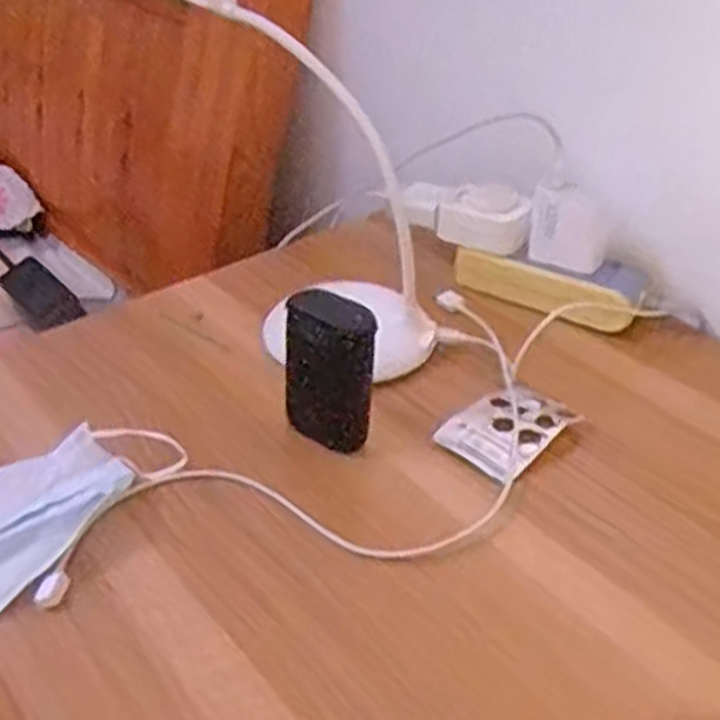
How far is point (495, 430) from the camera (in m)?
0.537
